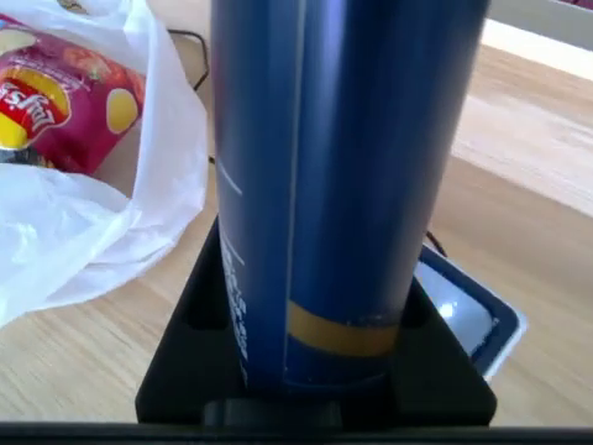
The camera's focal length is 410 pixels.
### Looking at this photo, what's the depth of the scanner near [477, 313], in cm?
It's about 26.6 cm away.

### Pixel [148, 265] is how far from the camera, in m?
About 0.299 m.

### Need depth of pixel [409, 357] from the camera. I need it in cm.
Roughly 7.4 cm from the viewpoint.

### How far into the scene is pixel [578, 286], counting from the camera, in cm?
It's about 40.5 cm away.

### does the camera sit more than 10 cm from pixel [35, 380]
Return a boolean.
True

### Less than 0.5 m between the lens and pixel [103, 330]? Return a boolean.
True

